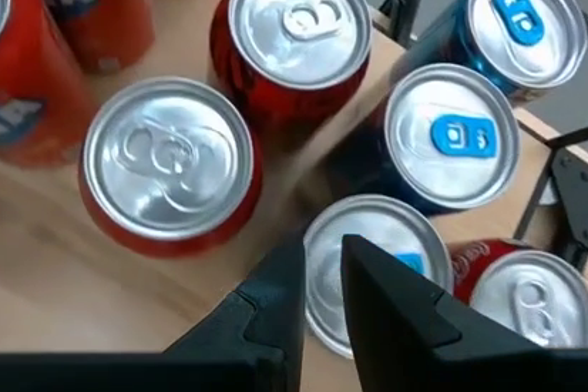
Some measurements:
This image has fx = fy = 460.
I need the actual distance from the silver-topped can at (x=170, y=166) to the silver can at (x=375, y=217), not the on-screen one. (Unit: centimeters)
about 6.8 cm
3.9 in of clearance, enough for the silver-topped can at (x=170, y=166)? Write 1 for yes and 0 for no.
1
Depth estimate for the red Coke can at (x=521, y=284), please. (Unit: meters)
about 0.165 m
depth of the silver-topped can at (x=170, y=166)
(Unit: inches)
about 5.8 in
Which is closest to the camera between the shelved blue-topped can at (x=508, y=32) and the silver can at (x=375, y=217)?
the silver can
